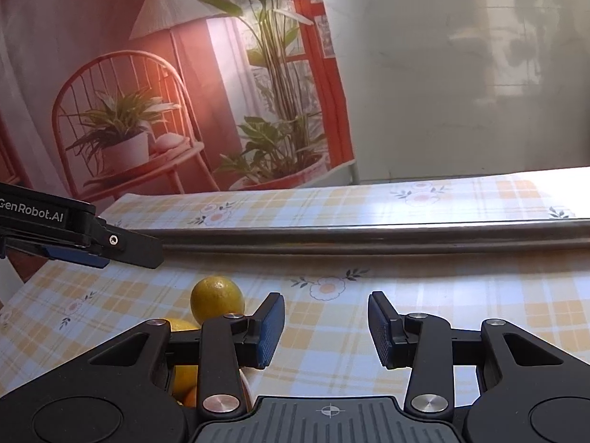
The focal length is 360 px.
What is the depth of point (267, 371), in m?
0.240
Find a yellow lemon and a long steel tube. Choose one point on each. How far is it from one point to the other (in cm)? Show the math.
Yellow lemon: pixel (214, 296), depth ≈ 26.5 cm
Long steel tube: pixel (546, 235), depth ≈ 26.3 cm
Offset across the image ≈ 28.1 cm
Depth offset = 26.5 − 26.3 = 0.2 cm
Total distance = √(offset across the image² + depth offset²) = √(28.1² + 0.2²) = 28.1 cm
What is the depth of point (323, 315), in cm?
27.8
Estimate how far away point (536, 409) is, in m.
0.049
